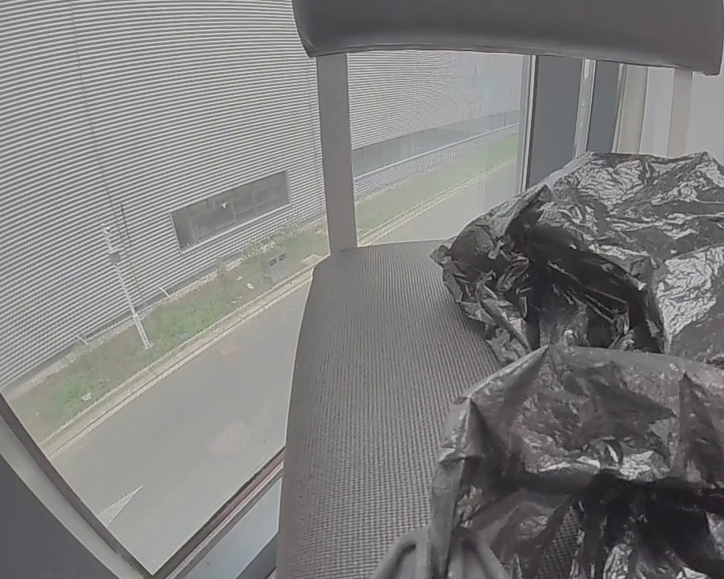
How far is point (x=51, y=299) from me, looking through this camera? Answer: 32.6 cm
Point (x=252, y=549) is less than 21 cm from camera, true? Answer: No
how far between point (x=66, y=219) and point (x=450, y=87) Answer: 76.0 cm
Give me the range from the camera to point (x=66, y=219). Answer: 32.4 cm
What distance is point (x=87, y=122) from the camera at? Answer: 31.8 cm
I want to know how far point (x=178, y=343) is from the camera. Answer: 44.7 cm
